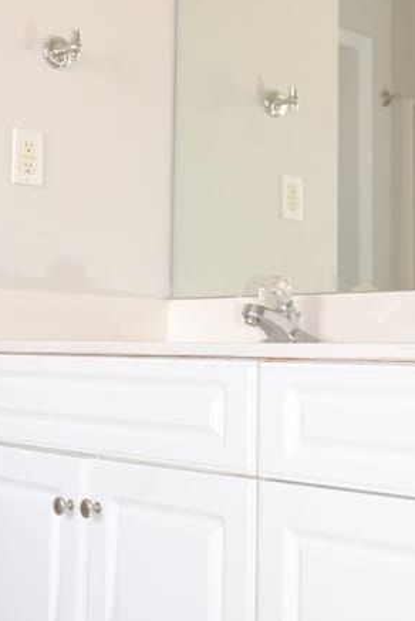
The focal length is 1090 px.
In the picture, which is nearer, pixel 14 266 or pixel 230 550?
pixel 230 550

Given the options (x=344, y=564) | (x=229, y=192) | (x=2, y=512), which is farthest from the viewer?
(x=229, y=192)

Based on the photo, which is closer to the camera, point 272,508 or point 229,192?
point 272,508

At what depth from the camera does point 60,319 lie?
231 cm

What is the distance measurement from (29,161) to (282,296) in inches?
25.0

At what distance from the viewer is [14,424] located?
2024 millimetres

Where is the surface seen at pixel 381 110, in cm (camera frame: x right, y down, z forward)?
(34, -39, 208)

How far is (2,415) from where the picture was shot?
205 cm

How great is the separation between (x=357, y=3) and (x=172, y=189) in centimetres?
65

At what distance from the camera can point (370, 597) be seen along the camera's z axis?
138 centimetres

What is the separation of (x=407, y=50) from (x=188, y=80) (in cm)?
65

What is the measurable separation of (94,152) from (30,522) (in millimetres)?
841

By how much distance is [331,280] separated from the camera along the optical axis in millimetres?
2126

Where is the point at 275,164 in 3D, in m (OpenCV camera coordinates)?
(0.14, -0.31, 2.32)

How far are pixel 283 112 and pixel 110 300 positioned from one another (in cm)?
55

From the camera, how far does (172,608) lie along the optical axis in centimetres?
166

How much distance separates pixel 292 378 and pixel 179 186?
111cm

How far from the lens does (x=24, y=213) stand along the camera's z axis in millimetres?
2259

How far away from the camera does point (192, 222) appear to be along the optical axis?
2.49m

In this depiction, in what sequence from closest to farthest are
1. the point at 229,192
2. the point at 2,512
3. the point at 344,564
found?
the point at 344,564 → the point at 2,512 → the point at 229,192

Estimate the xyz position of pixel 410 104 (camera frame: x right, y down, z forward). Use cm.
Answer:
(38, -39, 203)

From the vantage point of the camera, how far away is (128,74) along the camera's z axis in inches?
97.0

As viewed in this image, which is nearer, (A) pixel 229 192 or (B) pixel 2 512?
(B) pixel 2 512
